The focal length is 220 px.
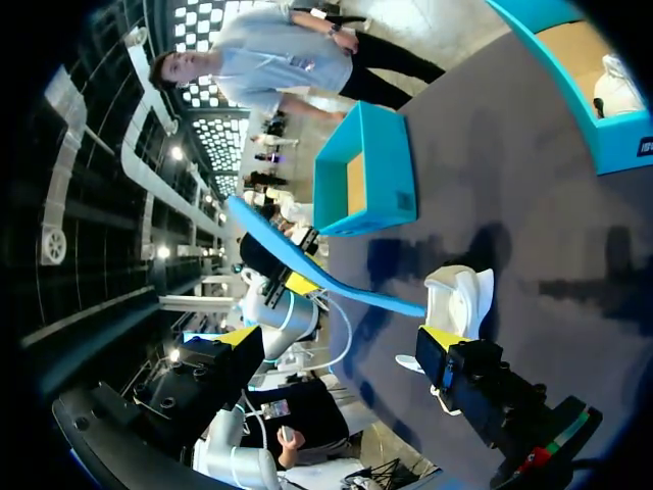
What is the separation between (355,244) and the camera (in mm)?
764

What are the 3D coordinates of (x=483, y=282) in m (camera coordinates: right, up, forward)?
(0.229, -0.050, 0.289)

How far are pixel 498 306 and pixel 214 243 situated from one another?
837.0cm

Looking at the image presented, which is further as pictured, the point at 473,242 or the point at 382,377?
the point at 382,377

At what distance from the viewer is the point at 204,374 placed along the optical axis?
0.05 metres

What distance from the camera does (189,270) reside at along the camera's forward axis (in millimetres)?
6446

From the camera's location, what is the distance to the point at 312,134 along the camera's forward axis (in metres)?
3.92

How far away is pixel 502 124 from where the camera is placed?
246 millimetres

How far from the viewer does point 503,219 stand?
277mm

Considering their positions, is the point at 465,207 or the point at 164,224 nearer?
the point at 465,207

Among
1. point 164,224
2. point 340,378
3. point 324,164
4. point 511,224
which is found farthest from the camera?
point 164,224

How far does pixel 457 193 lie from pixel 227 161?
27.688 ft

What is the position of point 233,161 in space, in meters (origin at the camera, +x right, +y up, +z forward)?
(-4.024, 3.332, 6.807)

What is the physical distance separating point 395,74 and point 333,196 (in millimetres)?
1907

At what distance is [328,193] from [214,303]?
6605 millimetres

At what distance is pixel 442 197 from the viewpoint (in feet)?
1.33

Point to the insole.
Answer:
[314,268]

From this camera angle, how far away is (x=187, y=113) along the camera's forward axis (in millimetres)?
4899
